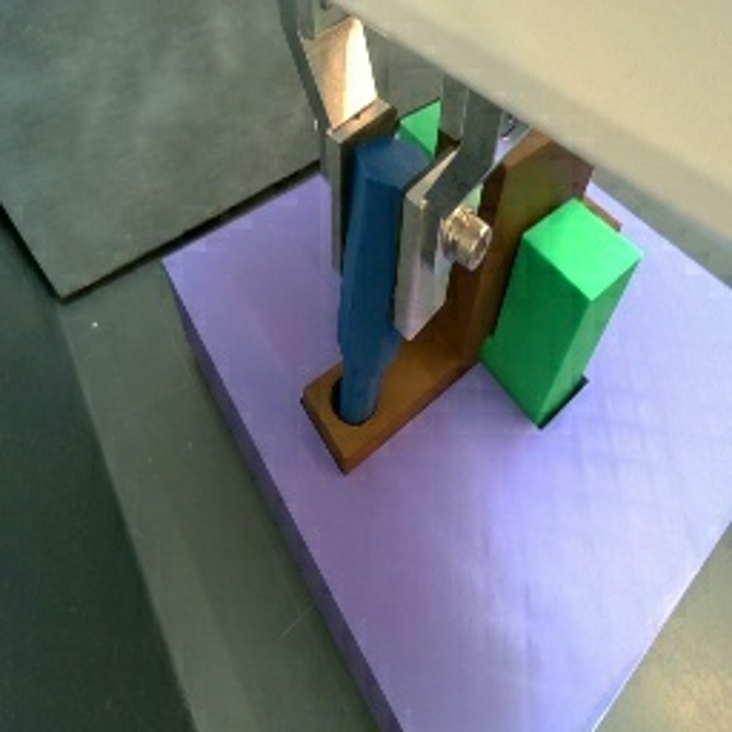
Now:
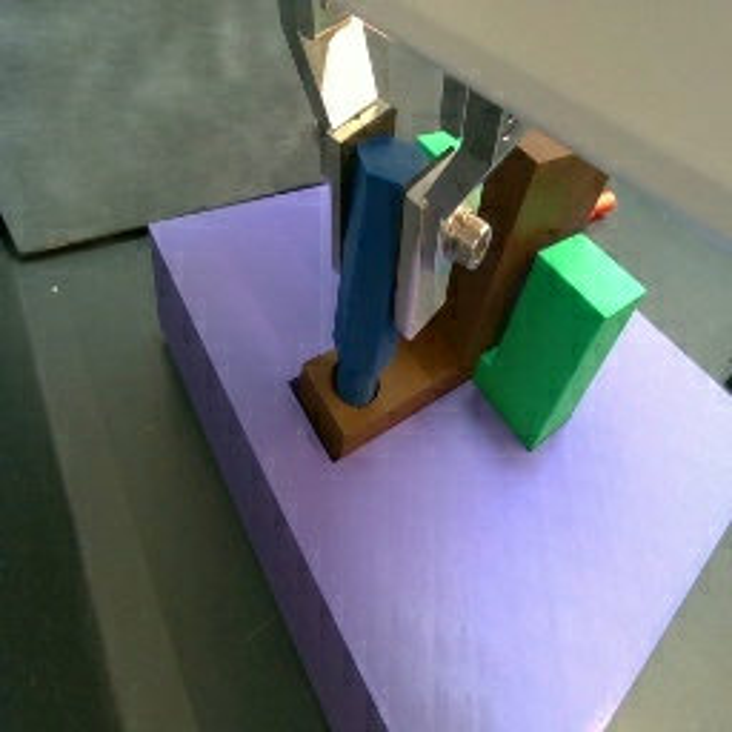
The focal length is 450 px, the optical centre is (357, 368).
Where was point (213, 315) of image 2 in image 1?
[227, 343]
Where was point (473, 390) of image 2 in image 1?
[483, 372]
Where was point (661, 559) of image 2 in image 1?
[682, 524]
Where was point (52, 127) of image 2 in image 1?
[70, 171]
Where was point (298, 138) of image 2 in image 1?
[303, 114]
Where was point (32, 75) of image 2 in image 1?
[46, 127]
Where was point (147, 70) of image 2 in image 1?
[147, 88]
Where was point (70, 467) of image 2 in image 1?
[125, 494]
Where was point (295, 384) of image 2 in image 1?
[304, 403]
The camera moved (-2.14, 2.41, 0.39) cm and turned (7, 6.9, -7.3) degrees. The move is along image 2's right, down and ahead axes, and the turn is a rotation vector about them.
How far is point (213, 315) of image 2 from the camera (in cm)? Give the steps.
Same point in image 1: (227, 343)
Lens distortion: small, but non-square pixels can throw off triangulation
Estimated depth ≈ 19.2 cm
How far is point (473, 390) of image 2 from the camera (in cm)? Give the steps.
Same point in image 1: (483, 372)
Lens distortion: small
Corrected for the turn = (483, 372) rotated by (-7, -6.9, 7.3) degrees = (422, 439)
Shift in x = 422 - 473 = -51 px
Pixels from centre = 422 - 357 = 65 px
Depth = (focal length × move right - pixels from centre × move ahead) / shift = (450 × (-2.14) - 65 × 0.39) / (-51) = (-963 - 25.35) / (-51) = -988.35 / (-51) = 19.4 cm
